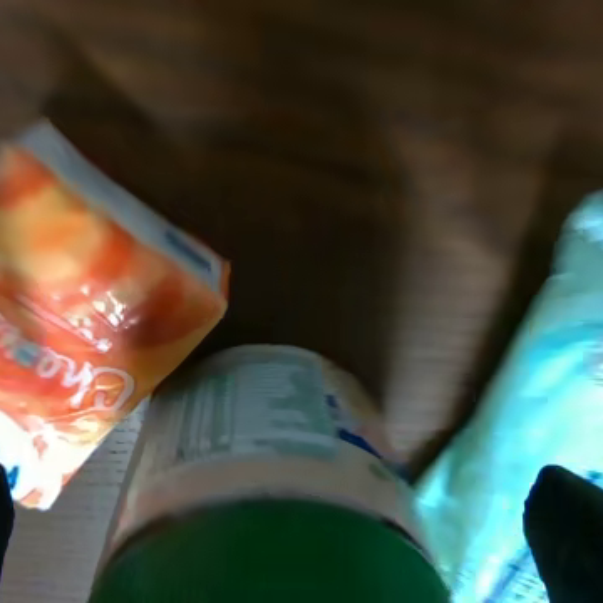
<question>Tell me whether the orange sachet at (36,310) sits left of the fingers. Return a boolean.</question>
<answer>True</answer>
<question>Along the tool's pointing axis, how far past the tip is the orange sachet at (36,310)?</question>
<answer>2.6 cm</answer>
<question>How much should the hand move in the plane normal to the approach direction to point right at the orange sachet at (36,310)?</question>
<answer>4.5 cm to the left, 2.3 cm up</answer>
